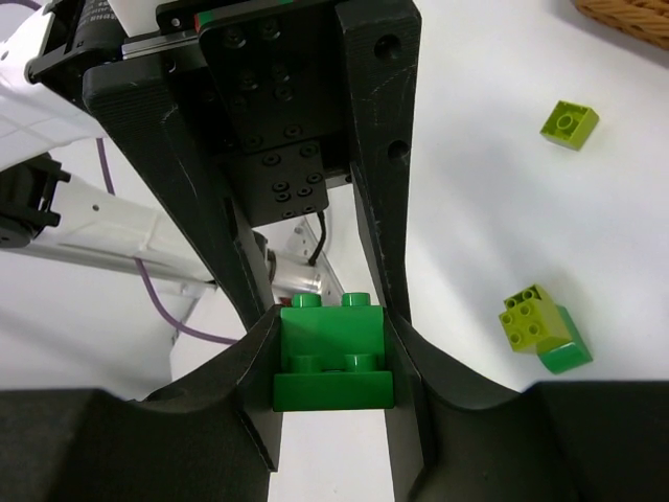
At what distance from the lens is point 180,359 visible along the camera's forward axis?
104.5 cm

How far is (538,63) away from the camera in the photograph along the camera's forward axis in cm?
40.8

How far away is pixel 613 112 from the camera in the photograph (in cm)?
34.2

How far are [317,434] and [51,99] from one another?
479mm

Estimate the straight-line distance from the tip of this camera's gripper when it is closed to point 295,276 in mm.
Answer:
453

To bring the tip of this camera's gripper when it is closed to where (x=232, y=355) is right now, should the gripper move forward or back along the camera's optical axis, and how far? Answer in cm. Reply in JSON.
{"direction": "back", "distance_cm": 5.1}

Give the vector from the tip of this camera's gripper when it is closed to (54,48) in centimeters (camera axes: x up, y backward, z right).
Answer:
(12.9, -6.1, -14.6)

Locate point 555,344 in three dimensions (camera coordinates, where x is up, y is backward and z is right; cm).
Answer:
(-6.8, -31.2, 16.3)

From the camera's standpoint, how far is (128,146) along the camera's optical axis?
4.60 inches

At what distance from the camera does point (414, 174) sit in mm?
517

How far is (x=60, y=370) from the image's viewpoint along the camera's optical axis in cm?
110.6

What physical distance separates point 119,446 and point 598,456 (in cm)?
4.2

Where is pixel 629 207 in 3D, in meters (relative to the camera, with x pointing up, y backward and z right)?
(0.038, -0.318, 0.225)

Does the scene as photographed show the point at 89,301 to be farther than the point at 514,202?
Yes

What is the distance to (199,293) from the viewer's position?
100.9 cm

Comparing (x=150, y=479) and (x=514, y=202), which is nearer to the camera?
(x=150, y=479)

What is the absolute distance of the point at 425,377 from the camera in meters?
0.084

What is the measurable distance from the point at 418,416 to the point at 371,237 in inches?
3.13

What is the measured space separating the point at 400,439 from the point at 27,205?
15.91 inches

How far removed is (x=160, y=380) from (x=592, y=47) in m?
1.345

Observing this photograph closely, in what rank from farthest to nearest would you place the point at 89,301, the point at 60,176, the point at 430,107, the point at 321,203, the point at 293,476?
the point at 89,301 → the point at 293,476 → the point at 430,107 → the point at 60,176 → the point at 321,203

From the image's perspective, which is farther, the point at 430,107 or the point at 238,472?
the point at 430,107

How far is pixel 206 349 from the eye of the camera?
92.3 centimetres

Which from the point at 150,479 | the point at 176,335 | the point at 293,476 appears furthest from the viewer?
the point at 176,335

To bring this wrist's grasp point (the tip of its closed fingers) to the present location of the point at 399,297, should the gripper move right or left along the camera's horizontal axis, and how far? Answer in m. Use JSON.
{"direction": "right", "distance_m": 0.024}

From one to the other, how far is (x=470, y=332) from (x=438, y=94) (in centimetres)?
29.6

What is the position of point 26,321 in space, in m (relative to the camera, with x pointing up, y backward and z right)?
(-0.156, -0.968, -0.751)
